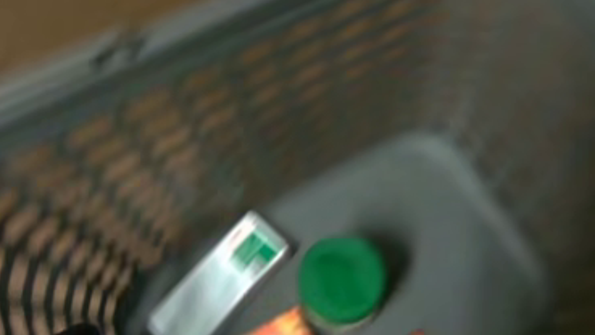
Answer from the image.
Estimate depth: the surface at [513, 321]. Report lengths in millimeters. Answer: 442
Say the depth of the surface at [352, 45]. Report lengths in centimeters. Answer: 38.6
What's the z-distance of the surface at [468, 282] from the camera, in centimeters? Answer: 46.1
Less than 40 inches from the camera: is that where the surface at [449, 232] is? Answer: Yes
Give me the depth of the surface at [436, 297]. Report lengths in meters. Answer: 0.459
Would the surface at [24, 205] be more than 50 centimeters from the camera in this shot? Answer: No
